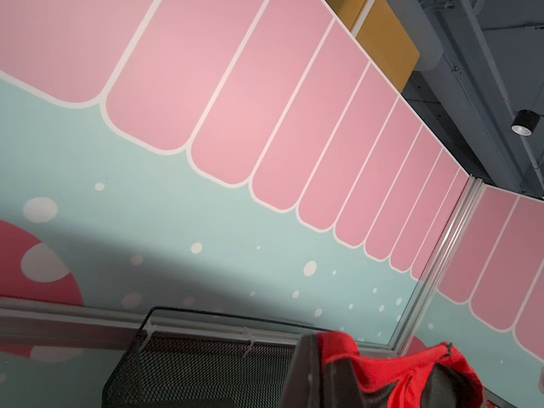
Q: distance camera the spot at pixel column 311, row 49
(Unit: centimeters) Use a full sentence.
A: The estimated depth of the spot at pixel column 311, row 49 from the camera is 45.9 cm.
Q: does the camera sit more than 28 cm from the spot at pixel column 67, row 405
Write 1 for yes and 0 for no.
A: 1
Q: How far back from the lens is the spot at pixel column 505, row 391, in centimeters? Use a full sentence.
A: The camera is separated from the spot at pixel column 505, row 391 by 60.4 cm.
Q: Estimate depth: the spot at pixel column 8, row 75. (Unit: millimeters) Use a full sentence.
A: The spot at pixel column 8, row 75 appears at a camera distance of 320 mm.
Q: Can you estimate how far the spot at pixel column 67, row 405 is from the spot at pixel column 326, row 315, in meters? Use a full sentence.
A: Measured in 3D, the distance from the spot at pixel column 326, row 315 to the spot at pixel column 67, row 405 is 0.435 m.
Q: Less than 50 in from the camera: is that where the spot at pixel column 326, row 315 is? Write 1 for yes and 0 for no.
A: 1
